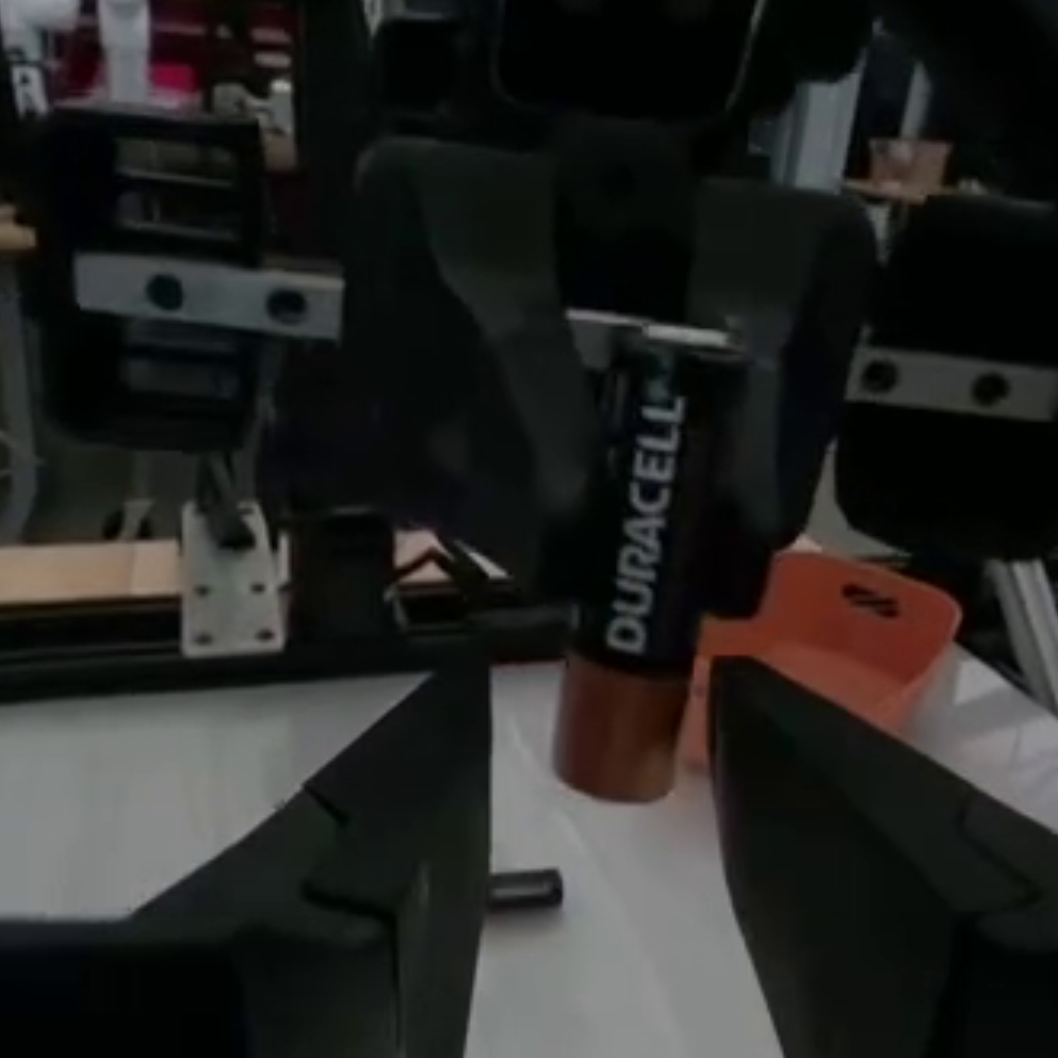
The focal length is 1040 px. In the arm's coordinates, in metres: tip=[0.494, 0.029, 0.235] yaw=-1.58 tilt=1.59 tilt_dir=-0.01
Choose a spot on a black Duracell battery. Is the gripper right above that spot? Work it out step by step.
Black Duracell battery: at (634, 564)
Where the gripper would land: (591, 704)
Gap right in the image ≈ 0.002 m
Gap up in the image ≈ -0.003 m
Image right, in the arm's axes = (cos(yaw), sin(yaw)) = (cos(-1.58), sin(-1.58)) = (-0.009, -1.000)
Image up, in the arm's axes = (-sin(yaw), cos(yaw)) = (1.000, -0.009)
Move = gap right × image right + gap up × image up = 0.002 × (-0.009, -1.000) + (-0.003) × (1.000, -0.009) = (-0.003, -0.002) m
New position = tip + move = (0.494, 0.029) + (-0.003, -0.002) = (0.491, 0.027) m
Distance to move = √((-0.003)² + (-0.002)²) = 0.004 m
Lined up (within 0.02 m)? 0.004 < 0.02, so yes
